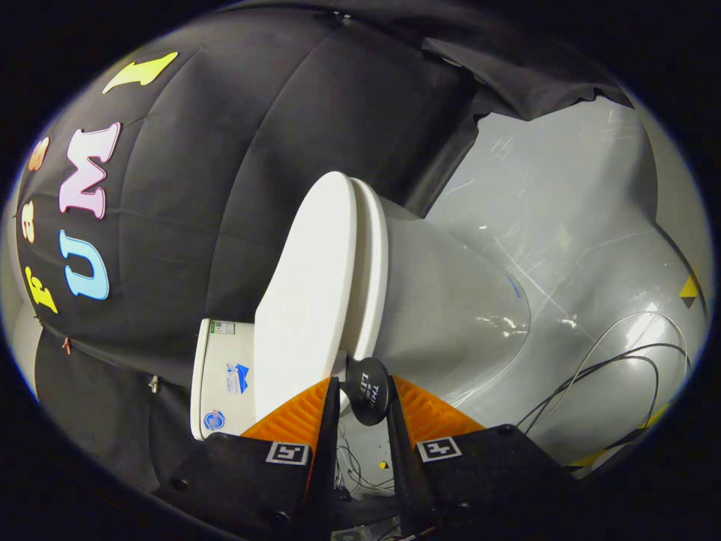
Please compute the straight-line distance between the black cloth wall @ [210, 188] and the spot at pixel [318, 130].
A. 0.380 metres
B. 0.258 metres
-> A. 0.380 metres
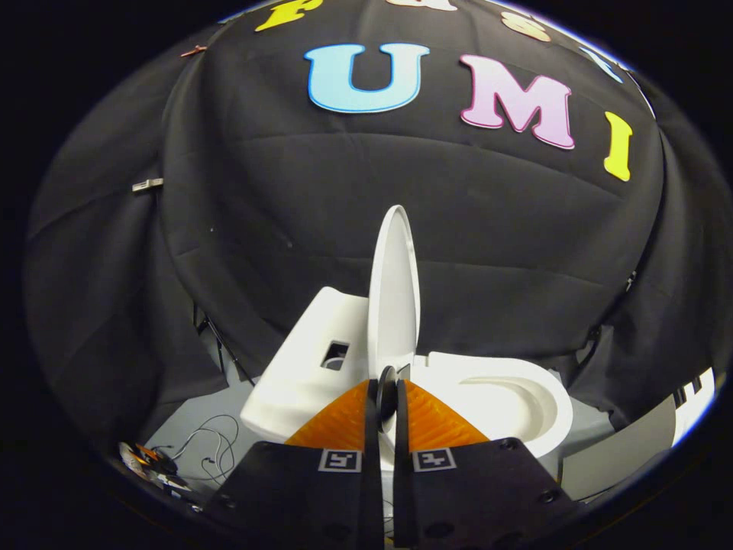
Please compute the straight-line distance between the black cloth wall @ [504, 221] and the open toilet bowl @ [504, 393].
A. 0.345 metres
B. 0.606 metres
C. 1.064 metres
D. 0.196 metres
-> B. 0.606 metres
